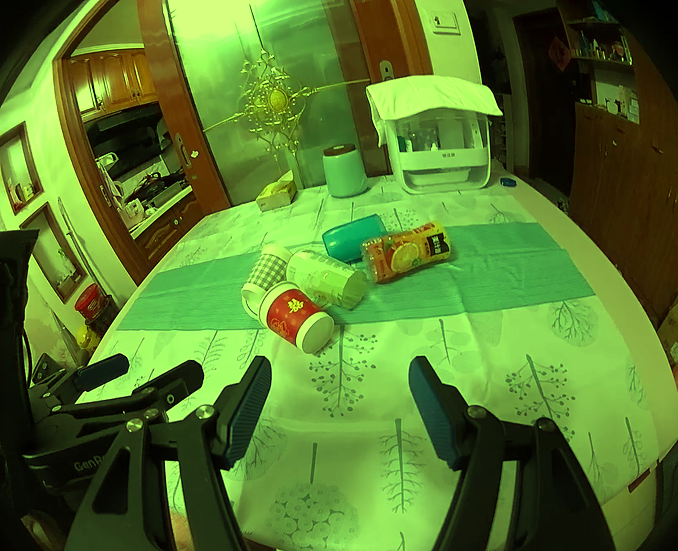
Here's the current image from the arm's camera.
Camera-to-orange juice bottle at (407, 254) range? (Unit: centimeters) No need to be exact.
35 cm

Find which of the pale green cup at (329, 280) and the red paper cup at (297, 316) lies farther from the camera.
the pale green cup

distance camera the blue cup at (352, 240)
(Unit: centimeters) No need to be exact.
41 cm

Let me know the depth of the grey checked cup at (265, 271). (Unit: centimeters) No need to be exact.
37 cm

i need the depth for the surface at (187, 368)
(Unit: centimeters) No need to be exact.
13 cm

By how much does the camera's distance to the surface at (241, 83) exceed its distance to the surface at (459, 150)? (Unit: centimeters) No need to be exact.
11 cm

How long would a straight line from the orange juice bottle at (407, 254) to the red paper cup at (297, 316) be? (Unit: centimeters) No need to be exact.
17 cm

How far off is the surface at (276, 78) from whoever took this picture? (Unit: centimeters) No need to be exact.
59 cm

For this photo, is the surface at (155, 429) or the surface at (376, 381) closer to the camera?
the surface at (155, 429)

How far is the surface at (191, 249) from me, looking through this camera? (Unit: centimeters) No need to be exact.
68 cm

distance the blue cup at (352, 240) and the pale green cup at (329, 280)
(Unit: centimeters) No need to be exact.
10 cm

